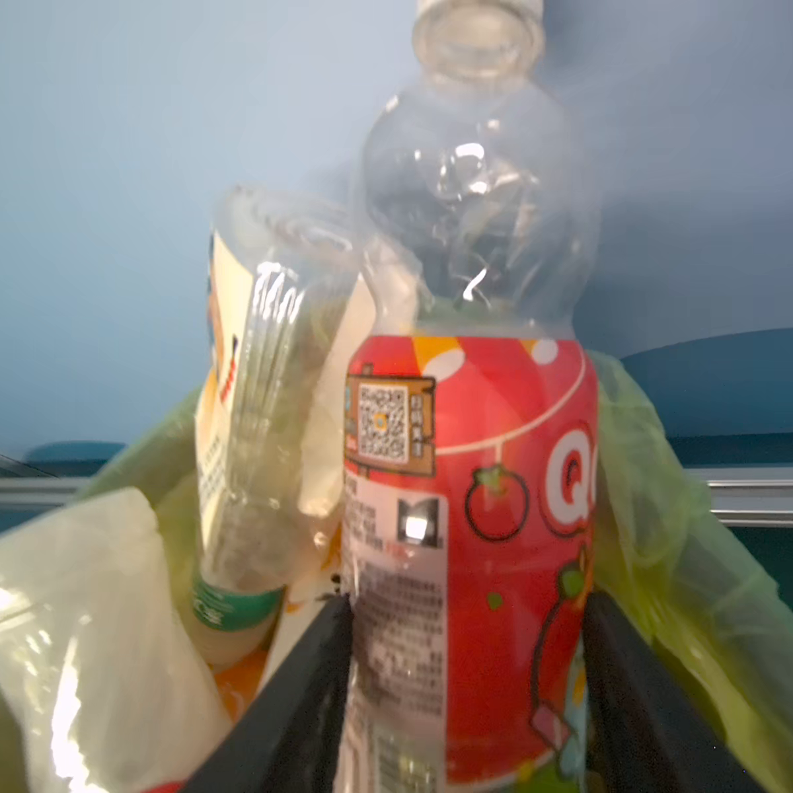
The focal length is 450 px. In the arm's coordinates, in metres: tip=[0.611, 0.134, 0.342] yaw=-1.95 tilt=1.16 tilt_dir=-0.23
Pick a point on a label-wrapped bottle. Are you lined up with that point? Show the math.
Label-wrapped bottle: at (263, 412)
Spot straight below the gripper: (457, 617)
Offset right in the picture ≈ -0.055 m
Offset up in the picture ≈ 0.051 m
Picture right, in the arm's axes = (cos(yaw), sin(yaw)) = (cos(-1.95), sin(-1.95)) = (-0.370, -0.929)
Picture up, in the arm's axes = (-sin(yaw), cos(yaw)) = (0.929, -0.370)
Move = offset right * picture right + offset up * picture up = -0.055 * (-0.370, -0.929) + 0.051 * (0.929, -0.370) = (0.068, 0.032) m
Target = tip + move = (0.611, 0.134) + (0.068, 0.032) = (0.679, 0.166) m
Length of the move = sqrt(0.068^2 + 0.032^2) = 0.075 m
Lined up (within 0.02 m)? 0.075 >= 0.02, so no
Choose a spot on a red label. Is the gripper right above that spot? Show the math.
Red label: at (482, 481)
Spot straight below the gripper: (457, 617)
Offset right in the picture ≈ 0.015 m
Offset up in the picture ≈ 0.013 m
Picture right, in the arm's axes = (cos(yaw), sin(yaw)) = (cos(-1.95), sin(-1.95)) = (-0.370, -0.929)
Picture up, in the arm's axes = (-sin(yaw), cos(yaw)) = (0.929, -0.370)
Move = offset right * picture right + offset up * picture up = 0.015 * (-0.370, -0.929) + 0.013 * (0.929, -0.370) = (0.007, -0.019) m
Target = tip + move = (0.611, 0.134) + (0.007, -0.019) = (0.618, 0.115) m
Length of the move = sqrt(0.007^2 + (-0.019)^2) = 0.02025 m
Lined up (within 0.02 m)? 0.02025 >= 0.02, so no
